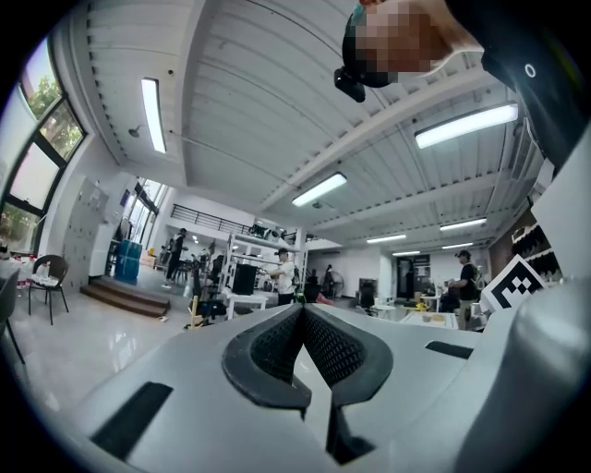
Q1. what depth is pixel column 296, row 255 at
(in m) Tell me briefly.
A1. Estimated at 4.18 m.

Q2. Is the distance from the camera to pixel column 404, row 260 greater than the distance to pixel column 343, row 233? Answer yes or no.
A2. yes

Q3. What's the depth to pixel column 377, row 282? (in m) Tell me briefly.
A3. Looks like 5.20 m.

